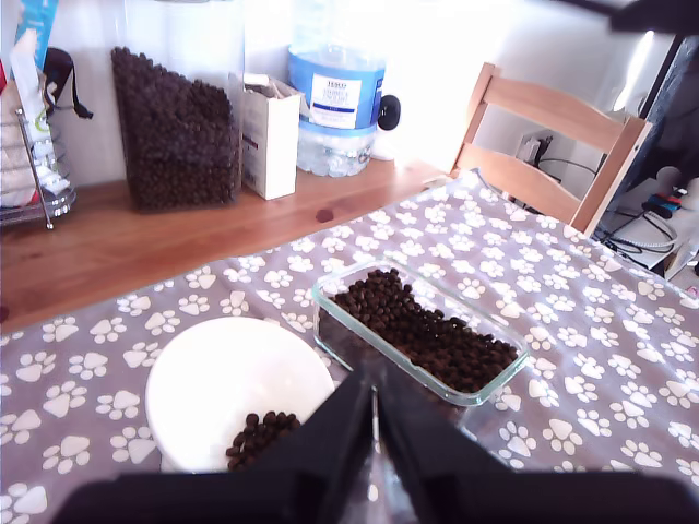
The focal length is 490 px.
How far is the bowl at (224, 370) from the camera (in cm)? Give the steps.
Actual span ≈ 12.6 cm
Edges: (153, 432), (301, 340)
Span in the image = √((301 - 153)² + (432 - 340)²) = 174 px
Distance = focal length · actual span / span in the image = 490 · 12.6 / 174 = 35.5 cm
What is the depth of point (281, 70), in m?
0.790
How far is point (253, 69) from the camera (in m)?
0.761
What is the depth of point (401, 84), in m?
0.915
